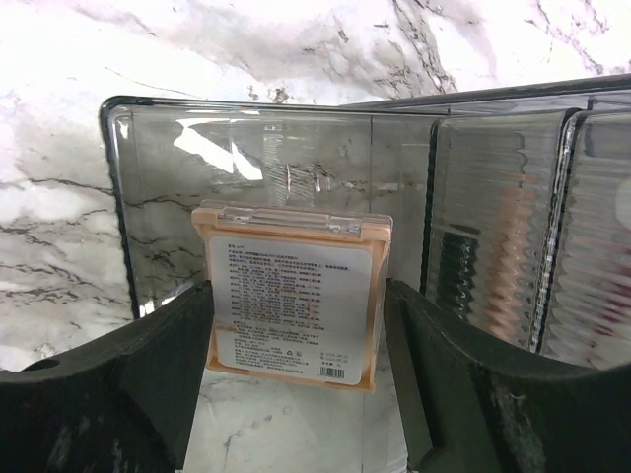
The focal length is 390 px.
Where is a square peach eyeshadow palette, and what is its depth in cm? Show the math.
Position in the image: (291, 325)
Edge pixels: (212, 285), (382, 304)
Apparent size = √((382 − 212)² + (304 − 285)²) = 171 px
True size ≈ 6.2 cm
Distance from the camera = focal length × true size / apparent size = 390 × 6.2 / 171 = 14.1 cm
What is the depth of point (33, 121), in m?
0.133
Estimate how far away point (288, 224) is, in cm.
13.1
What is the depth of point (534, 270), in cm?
11.7
